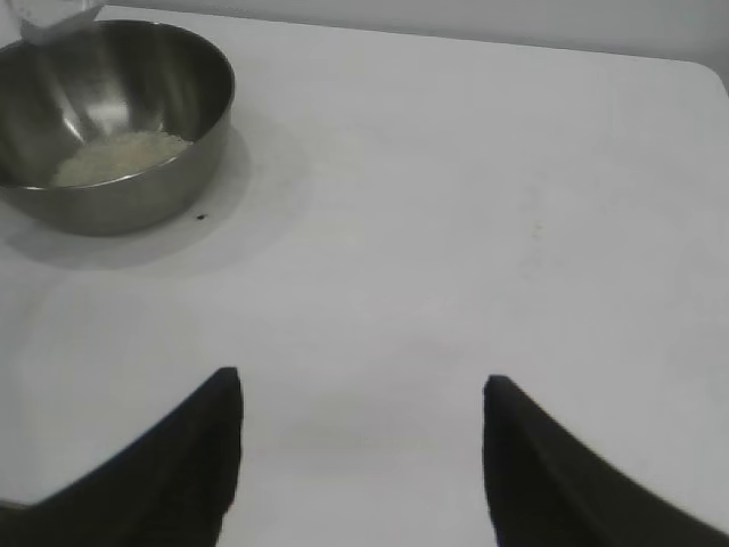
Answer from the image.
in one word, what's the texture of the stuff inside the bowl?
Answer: grainy
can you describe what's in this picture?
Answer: a metal bowl with some pale grainy stuff in it sits at the top left of a mostly empty white table, with a clear object partly visible above it and two dark gripper fingers at the bottom.
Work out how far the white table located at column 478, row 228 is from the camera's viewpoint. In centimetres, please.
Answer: About 42.2 centimeters.
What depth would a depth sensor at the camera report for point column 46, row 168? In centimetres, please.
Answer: About 44.1 centimeters.
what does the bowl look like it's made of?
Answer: shiny metal, probably stainless steel
